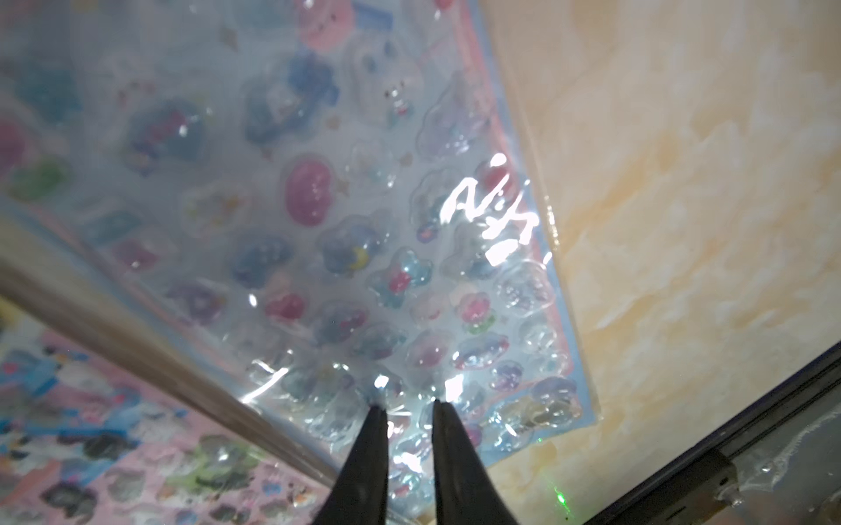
Distance and direction, both horizontal and vertical, from the gripper's aim to the light-blue sheet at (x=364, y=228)? No need to be exact.
Approximately 1 centimetre left and 6 centimetres up.

